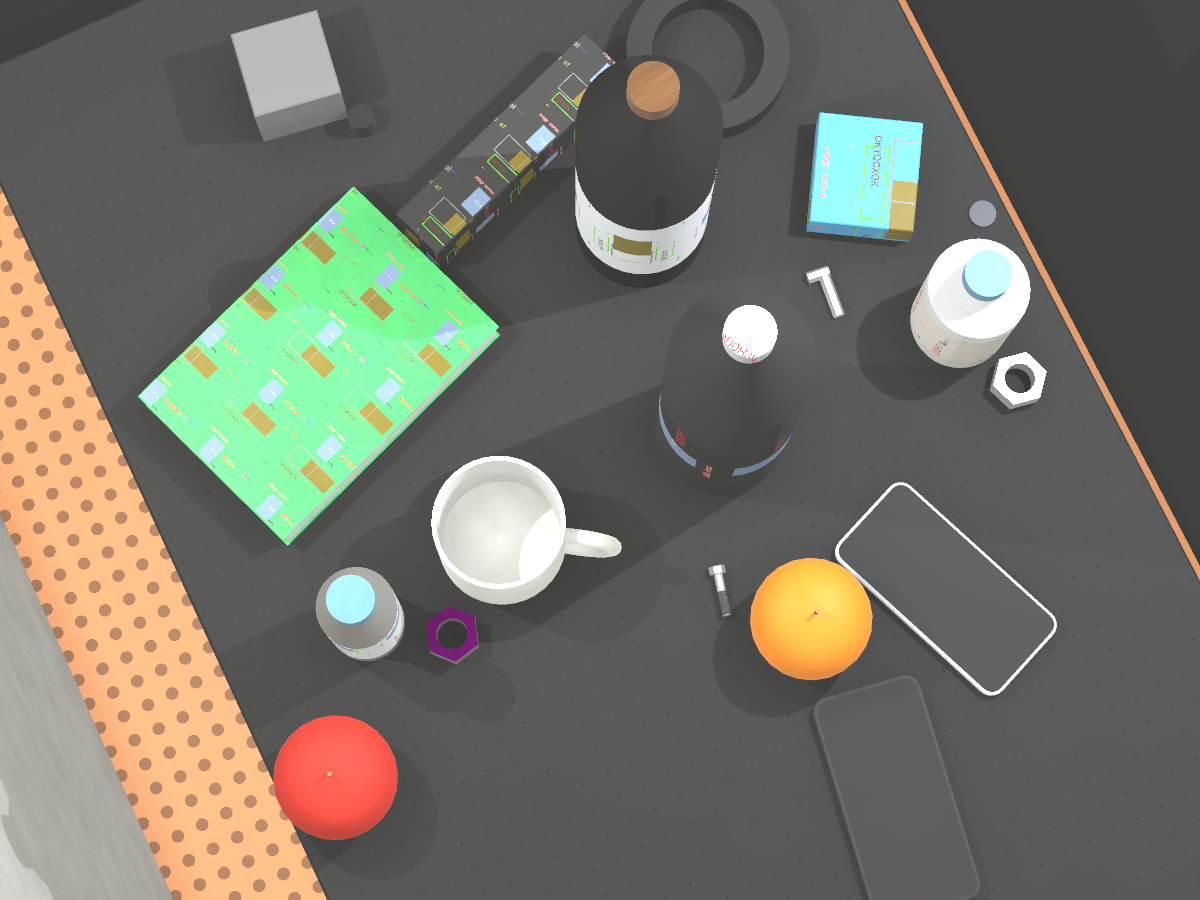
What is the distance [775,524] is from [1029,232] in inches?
37.45

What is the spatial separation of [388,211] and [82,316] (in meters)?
0.217

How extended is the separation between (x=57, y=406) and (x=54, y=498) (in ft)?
0.296

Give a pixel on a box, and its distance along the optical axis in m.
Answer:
(502, 157), 1.812 m

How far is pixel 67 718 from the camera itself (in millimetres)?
2447

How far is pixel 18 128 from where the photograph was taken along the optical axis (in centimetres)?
186.1

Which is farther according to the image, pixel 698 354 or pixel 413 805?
pixel 413 805

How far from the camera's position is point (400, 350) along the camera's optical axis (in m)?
1.810

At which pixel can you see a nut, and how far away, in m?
(1024,365), 1.826 m

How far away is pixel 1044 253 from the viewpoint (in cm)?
266.5

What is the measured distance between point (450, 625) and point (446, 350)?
0.596 ft

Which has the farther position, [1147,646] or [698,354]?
[1147,646]

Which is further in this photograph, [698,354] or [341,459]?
[341,459]

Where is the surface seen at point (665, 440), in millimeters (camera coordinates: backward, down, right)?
(-1758, -6, 42)

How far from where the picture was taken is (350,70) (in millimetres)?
1870

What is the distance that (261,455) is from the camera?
1797 millimetres

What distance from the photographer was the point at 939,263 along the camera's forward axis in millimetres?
1751

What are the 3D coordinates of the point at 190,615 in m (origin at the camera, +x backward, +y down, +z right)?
(-2.621, 0.158, -0.392)

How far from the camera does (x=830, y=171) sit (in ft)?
6.009
